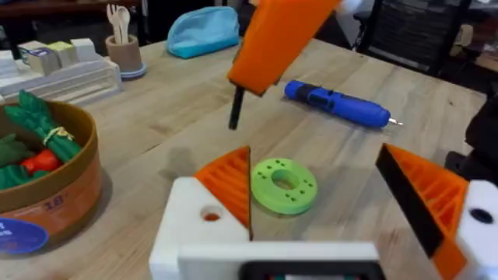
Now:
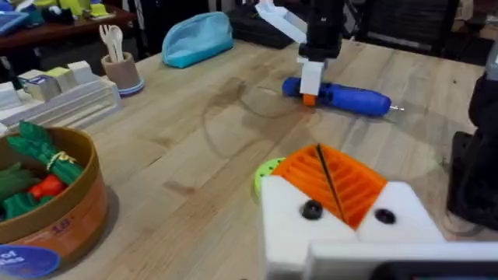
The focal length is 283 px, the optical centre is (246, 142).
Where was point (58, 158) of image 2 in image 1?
[56, 133]
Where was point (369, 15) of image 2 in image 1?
[372, 29]
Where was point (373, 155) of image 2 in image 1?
[368, 166]
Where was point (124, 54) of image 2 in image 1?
[130, 36]
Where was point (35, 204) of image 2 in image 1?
[28, 177]
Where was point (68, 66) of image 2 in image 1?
[71, 42]
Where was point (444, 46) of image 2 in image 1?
[441, 69]
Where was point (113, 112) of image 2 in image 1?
[113, 94]
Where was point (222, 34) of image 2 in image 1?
[229, 29]
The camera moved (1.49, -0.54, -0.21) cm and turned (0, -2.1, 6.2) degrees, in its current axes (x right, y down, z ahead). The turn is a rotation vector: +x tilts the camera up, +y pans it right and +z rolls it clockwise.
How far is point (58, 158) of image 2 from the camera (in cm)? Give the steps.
Match in image 1: (56, 133)
Lens distortion: small
Corrected for the turn = (56, 133) rotated by (0, 2.1, -6.2) degrees = (71, 153)
Shift in x = 71 - 58 = 13 px
Pixels from centre = 71 - 246 = -175 px
Depth = (focal length × move right - pixels from centre × move ahead) / shift = (283 × 1.49 - (-175) × (-0.21)) / 13 = (421.67 - 36.75) / 13 = 384.92 / 13 = 29.6 cm
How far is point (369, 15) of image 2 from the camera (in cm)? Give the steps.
Match in image 1: (372, 29)
Lens distortion: small
Corrected for the turn = (372, 29) rotated by (0, 2.1, -6.2) degrees = (371, 13)
Shift in x = 371 - 369 = 2 px, too small to triangulate
Depth ≈ 156.7 cm
